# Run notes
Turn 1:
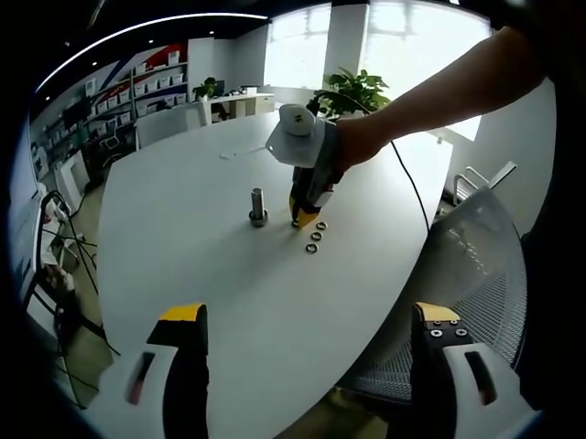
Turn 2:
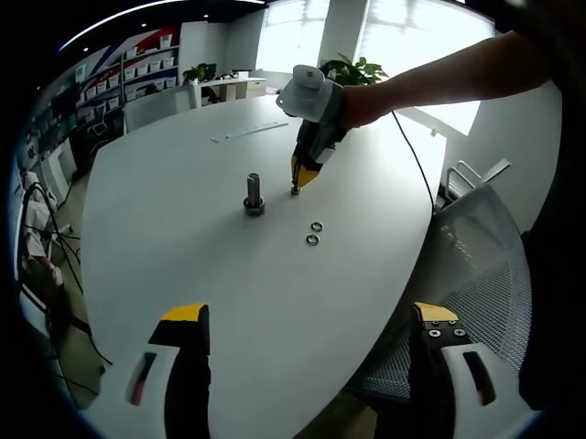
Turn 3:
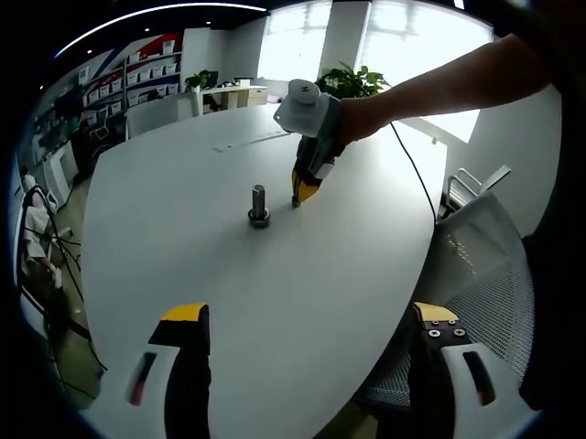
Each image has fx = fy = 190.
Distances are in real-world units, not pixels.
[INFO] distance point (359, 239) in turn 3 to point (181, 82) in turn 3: 209.7 inches
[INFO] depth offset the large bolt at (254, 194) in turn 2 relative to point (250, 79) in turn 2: -94.8 inches
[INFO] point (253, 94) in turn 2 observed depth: 114.7 inches
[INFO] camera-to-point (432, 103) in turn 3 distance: 7.6 inches
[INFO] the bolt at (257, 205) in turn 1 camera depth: 12.7 inches
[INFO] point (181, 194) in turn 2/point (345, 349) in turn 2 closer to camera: point (345, 349) in turn 2
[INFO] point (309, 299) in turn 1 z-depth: 9.8 inches
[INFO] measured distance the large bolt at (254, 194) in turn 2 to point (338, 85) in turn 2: 8.1 inches
